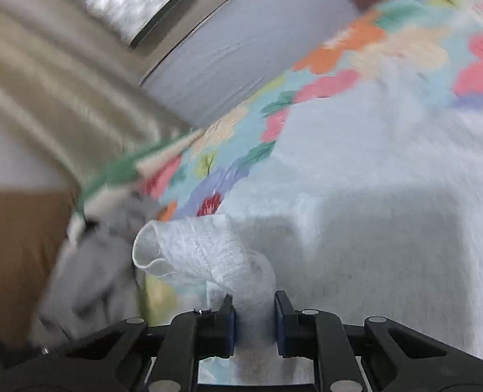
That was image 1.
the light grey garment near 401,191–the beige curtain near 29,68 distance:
95.9 cm
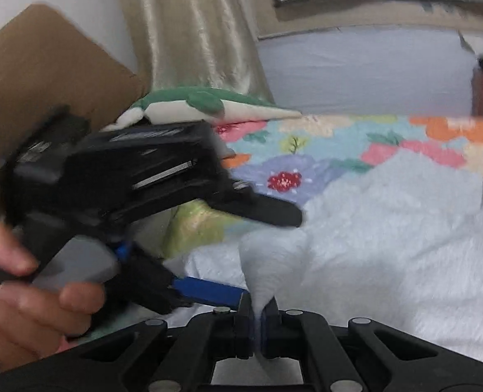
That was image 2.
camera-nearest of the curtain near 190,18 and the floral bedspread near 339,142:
The floral bedspread
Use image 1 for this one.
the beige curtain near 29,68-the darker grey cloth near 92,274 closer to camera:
The darker grey cloth
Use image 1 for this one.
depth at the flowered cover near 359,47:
40.5 cm
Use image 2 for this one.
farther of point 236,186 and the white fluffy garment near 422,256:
The white fluffy garment near 422,256
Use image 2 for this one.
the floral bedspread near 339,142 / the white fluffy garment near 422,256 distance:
29.0 cm
